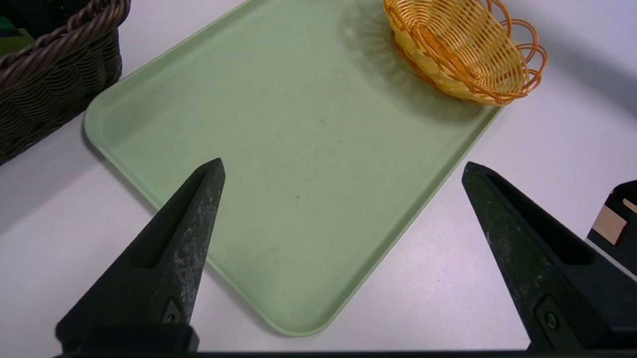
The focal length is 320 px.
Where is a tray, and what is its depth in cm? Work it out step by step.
Location: (286, 93)
Opposite edges: (191, 36), (401, 234)
Span in pixels = √((401 - 191)² + (234 - 36)²) = 289 px
Real span ≈ 27.1 cm
Depth = focal length × real span / span in pixels = 320 × 27.1 / 289 = 30.0 cm
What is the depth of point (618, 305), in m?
0.07
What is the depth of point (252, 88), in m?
0.31
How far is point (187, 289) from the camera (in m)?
0.09
